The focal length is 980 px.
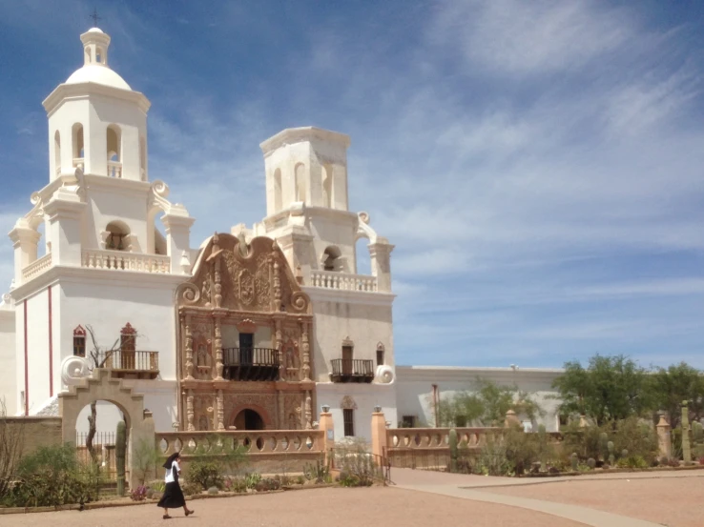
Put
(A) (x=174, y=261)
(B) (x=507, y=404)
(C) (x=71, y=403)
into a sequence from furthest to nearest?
(B) (x=507, y=404), (A) (x=174, y=261), (C) (x=71, y=403)

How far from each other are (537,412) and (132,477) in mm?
24952

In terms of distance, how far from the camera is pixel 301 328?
39.5m

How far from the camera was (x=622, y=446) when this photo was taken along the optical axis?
35188 millimetres

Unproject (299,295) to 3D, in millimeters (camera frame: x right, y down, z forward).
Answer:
(-2151, 1318, 39750)

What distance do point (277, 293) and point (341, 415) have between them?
225 inches

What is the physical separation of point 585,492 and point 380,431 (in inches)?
343

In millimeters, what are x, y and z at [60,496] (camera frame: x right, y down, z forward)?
(-6743, 5386, 22641)

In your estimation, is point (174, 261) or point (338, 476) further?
point (174, 261)

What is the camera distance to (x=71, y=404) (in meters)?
26.0

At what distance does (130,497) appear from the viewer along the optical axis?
2403 centimetres

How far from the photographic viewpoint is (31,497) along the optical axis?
2250 centimetres

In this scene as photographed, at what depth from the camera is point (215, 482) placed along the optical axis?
25.9 metres

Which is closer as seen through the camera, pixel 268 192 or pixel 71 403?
pixel 71 403

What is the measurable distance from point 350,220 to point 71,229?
13322mm

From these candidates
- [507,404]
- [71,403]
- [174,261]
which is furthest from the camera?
[507,404]

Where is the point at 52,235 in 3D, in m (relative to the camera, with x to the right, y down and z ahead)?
(-10.53, -0.97, 34.44)

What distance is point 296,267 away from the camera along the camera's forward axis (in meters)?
40.1

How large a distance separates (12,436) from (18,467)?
123 cm

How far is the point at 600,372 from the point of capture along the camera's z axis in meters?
45.8

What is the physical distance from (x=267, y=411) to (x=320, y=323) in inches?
175

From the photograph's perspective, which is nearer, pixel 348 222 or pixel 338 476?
pixel 338 476

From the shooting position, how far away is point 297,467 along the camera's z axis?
99.0ft
